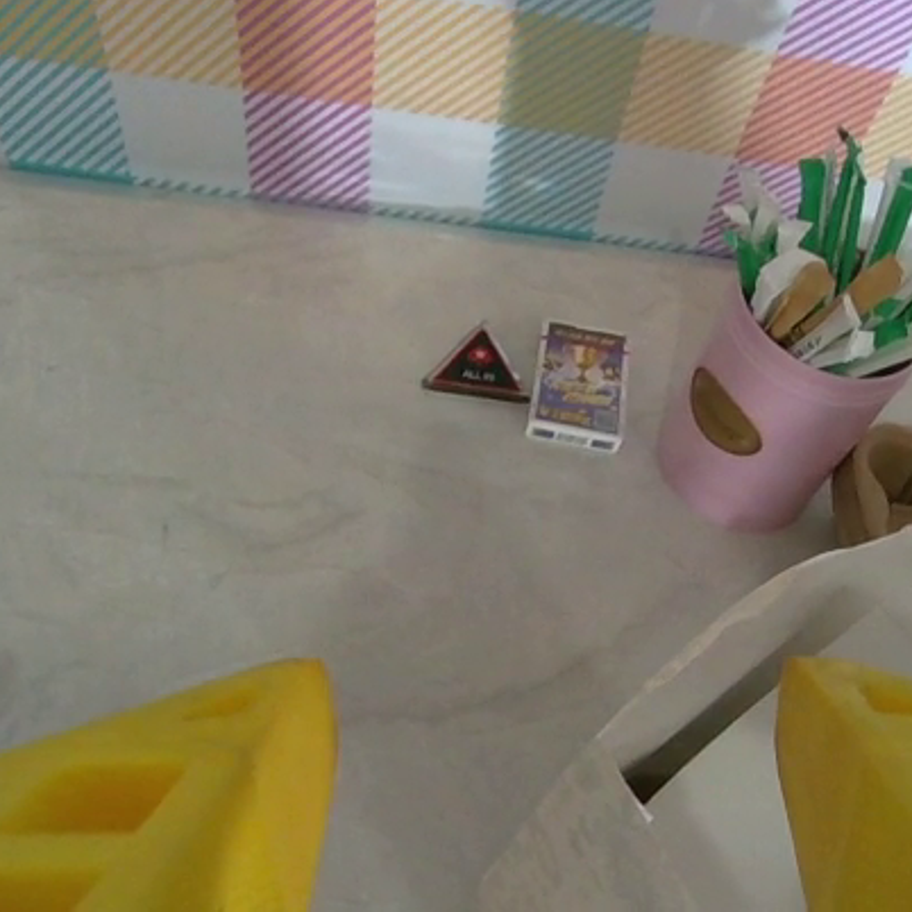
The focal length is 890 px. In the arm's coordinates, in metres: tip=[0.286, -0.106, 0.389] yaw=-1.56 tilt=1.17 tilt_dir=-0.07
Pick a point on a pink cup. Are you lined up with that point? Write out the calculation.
Pink cup: at (758, 425)
Where the gripper would land if lowered straight down: below the image
Offset right in the image ~ 0.168 m
Offset up in the image ~ 0.253 m
Image right, in the arm's axes = (cos(yaw), sin(yaw)) = (cos(-1.56), sin(-1.56)) = (0.011, -1.000)
Image up, in the arm's axes = (-sin(yaw), cos(yaw)) = (1.000, 0.011)
Move = offset right * image right + offset up * image up = 0.168 * (0.011, -1.000) + 0.253 * (1.000, 0.011) = (0.255, -0.165) m
New position = tip + move = (0.286, -0.106) + (0.255, -0.165) = (0.541, -0.271) m
Length of the move = sqrt(0.255**2 + (-0.165)**2) = 0.304 m
Lined up (within 0.02 m)? 0.304 >= 0.02, so no
